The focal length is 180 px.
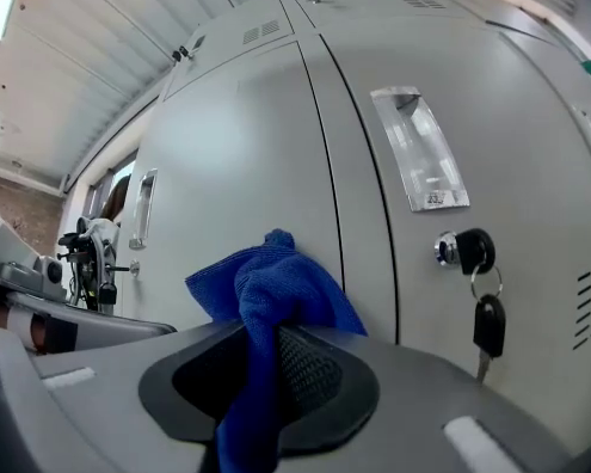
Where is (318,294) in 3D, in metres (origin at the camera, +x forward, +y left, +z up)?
(0.108, -0.014, -0.035)

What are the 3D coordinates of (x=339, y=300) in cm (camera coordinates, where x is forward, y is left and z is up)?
(11.1, -2.8, -4.0)

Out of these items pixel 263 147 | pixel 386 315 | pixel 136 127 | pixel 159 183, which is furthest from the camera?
pixel 136 127

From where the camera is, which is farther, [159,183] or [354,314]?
[159,183]

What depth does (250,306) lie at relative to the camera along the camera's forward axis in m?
0.097

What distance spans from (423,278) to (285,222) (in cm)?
9.2

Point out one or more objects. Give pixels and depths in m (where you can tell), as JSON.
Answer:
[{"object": "blue cloth", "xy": [269, 288], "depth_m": 0.099}, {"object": "key", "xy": [465, 250]}]

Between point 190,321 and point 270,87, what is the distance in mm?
242

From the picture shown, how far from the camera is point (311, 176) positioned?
0.412 feet

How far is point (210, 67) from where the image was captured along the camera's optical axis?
0.677ft

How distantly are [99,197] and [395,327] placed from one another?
11.229 feet

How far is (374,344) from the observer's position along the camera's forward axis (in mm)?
69

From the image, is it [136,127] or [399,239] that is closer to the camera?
[399,239]

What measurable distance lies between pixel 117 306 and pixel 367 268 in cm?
29.1

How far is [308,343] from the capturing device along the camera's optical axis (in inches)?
3.01

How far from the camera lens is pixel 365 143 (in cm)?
11.8

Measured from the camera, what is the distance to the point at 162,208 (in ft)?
0.539

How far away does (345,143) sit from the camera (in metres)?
0.123
